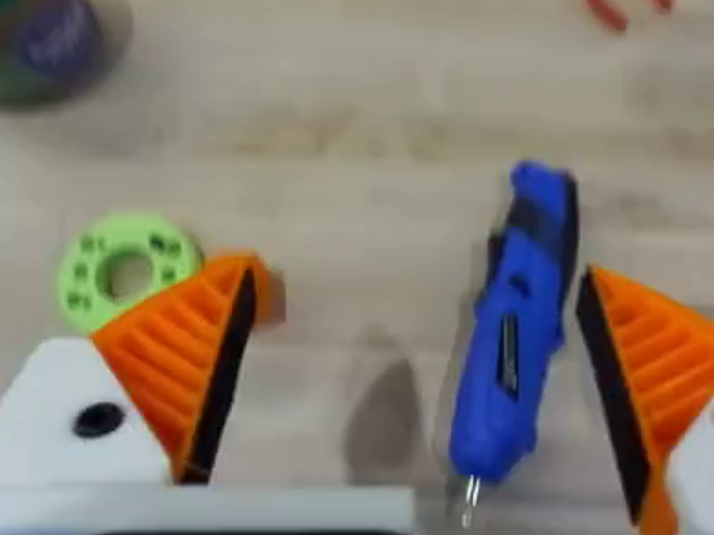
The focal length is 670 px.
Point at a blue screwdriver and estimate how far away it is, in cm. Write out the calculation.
Location: (515, 340)
Edges: (483, 489), (552, 169)
Span in pixels = √((552 - 483)² + (489 - 169)²) = 327 px
True span ≈ 19.7 cm
Depth = focal length · true span / span in pixels = 670 · 19.7 / 327 = 40.4 cm
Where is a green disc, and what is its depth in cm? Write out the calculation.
Location: (123, 238)
Edges: (57, 299), (178, 228)
Span in pixels = √((178 - 57)² + (299 - 228)²) = 140 px
True span ≈ 8.6 cm
Depth = focal length · true span / span in pixels = 670 · 8.6 / 140 = 41.2 cm
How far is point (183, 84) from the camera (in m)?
0.50
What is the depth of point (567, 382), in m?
0.41
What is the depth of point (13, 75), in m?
0.45
